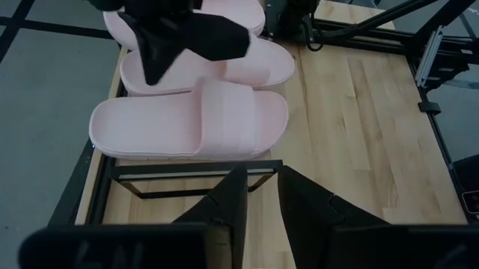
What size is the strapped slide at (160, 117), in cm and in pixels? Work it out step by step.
Actual span ≈ 24.1 cm
Edges: (91, 117), (287, 119)
Span in the image = sqrt((287 - 91)^2 + (119 - 117)^2) = 196 px
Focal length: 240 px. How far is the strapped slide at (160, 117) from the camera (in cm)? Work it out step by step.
Distance = focal length * actual span / span in the image = 240 * 24.1 / 196 = 29.5 cm
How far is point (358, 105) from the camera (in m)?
0.595
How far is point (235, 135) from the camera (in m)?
0.290
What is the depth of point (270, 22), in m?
0.632
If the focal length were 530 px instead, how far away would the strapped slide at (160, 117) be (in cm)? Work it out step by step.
Distance = focal length * actual span / span in the image = 530 * 24.1 / 196 = 65.2 cm
